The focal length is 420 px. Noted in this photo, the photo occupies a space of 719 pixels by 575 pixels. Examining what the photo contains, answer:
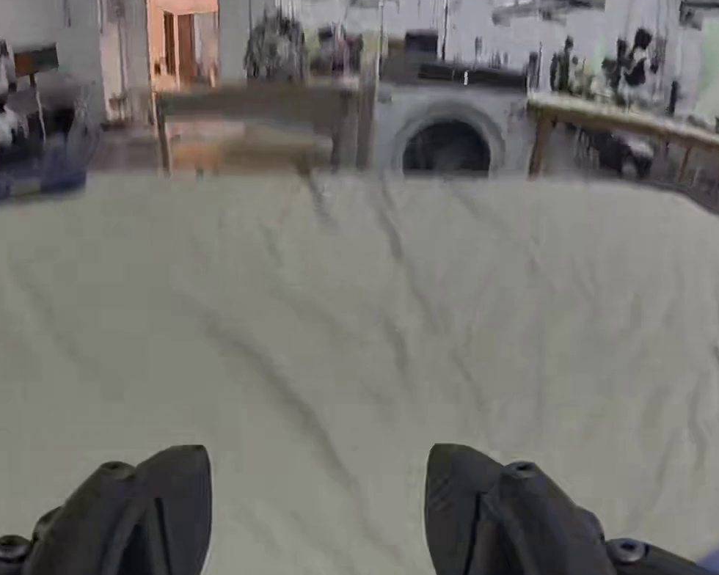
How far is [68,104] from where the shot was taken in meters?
4.044

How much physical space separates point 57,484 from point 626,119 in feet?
6.635

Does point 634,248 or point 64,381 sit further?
point 634,248

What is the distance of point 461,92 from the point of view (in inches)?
53.64

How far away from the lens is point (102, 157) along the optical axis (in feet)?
11.234

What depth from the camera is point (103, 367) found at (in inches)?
13.91

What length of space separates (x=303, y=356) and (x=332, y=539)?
19.1 cm

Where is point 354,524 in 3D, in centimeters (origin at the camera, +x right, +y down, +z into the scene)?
(0.0, 16.7, 26.6)

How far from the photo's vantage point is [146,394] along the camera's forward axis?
33.7 cm

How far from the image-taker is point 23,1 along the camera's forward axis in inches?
127.25

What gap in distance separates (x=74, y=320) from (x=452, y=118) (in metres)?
1.385

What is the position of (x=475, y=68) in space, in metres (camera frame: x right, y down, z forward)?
(0.431, -0.772, 1.332)

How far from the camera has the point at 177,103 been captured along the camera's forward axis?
1.369 meters

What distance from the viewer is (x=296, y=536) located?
0.831 feet

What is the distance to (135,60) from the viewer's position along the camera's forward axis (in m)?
5.054

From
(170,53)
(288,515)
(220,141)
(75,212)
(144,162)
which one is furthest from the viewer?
(170,53)

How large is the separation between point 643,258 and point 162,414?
779 millimetres

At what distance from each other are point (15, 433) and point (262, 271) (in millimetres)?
354

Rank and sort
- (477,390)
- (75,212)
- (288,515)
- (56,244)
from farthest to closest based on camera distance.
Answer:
(75,212), (56,244), (477,390), (288,515)

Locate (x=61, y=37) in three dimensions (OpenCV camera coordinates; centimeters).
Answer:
(-399.5, -342.0, 402.0)

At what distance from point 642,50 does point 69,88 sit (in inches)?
261.27

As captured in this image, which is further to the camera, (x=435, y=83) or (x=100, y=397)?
(x=435, y=83)

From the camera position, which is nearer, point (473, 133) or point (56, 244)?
point (56, 244)
